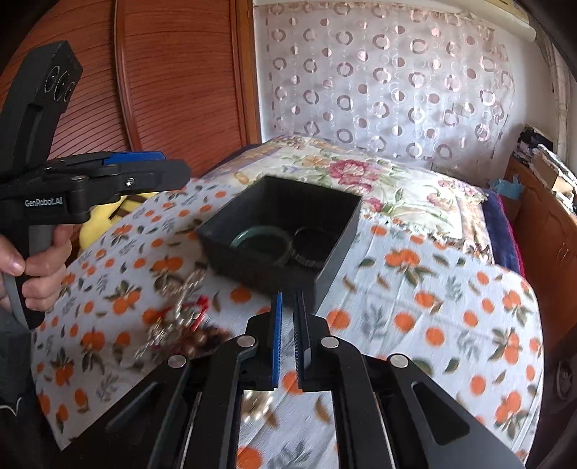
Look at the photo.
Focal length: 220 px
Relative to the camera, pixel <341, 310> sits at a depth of 19.2 cm.
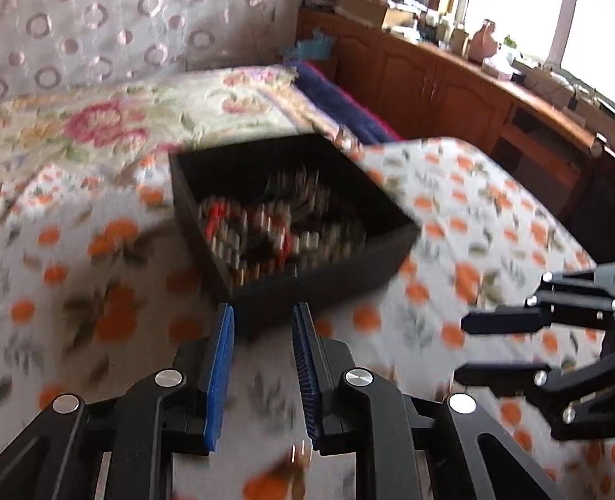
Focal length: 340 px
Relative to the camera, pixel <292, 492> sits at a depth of 14.0 cm.
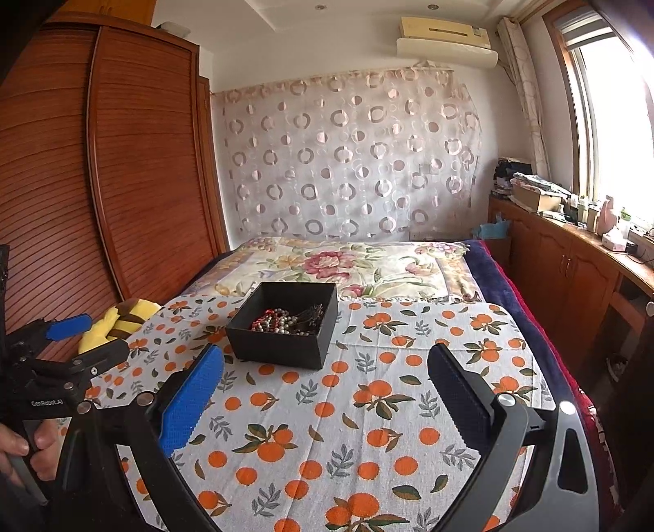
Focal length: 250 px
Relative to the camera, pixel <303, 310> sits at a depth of 41.4 cm.
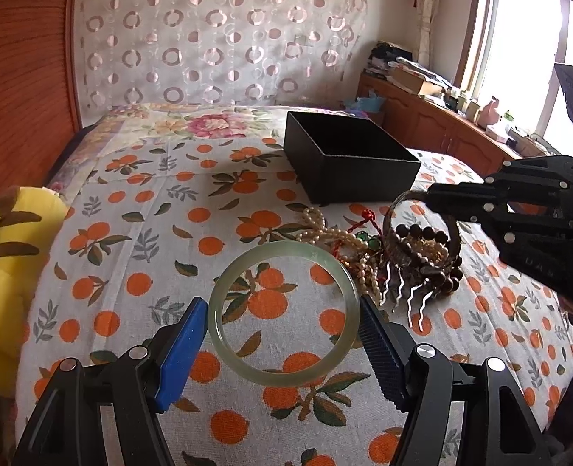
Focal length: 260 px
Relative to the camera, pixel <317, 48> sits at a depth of 174.0 cm.
